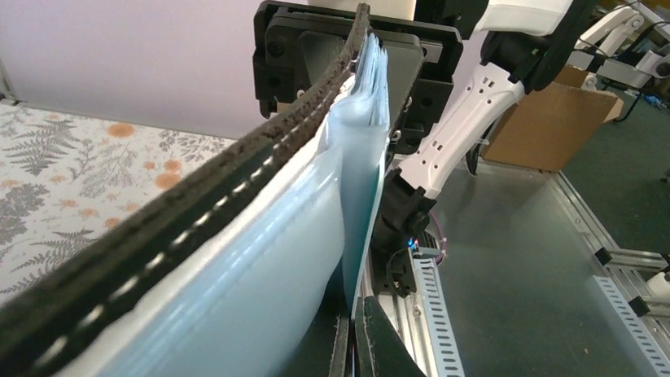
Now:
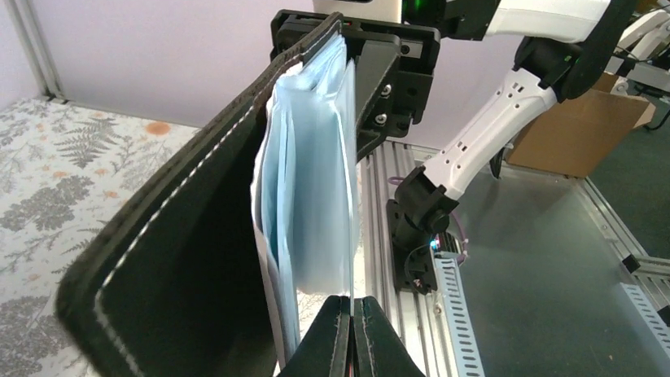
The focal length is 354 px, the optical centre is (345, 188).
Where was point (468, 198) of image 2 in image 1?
[445, 196]
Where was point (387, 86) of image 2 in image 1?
moved
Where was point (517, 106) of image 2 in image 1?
[489, 101]
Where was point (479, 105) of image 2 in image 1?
[455, 101]
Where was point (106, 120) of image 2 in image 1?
[62, 122]
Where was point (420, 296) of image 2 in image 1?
[399, 299]
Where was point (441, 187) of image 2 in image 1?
[420, 189]
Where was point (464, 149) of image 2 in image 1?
[439, 148]
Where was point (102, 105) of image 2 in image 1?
[57, 106]
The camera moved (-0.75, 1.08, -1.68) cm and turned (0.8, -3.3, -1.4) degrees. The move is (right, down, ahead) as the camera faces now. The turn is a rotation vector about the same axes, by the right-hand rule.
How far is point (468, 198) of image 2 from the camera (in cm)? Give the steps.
Same point in image 1: (445, 196)
Lens distortion: small
Without the rotation = (445, 196) rotated by (-0.8, 3.3, 1.4) degrees = (467, 204)
Disparity in y = 204 - 198 = 6 px, too small to triangulate
Estimated depth: about 76.4 cm
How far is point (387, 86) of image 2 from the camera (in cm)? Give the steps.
Same point in image 1: it moved, so can't triangulate
Estimated depth: about 19.7 cm
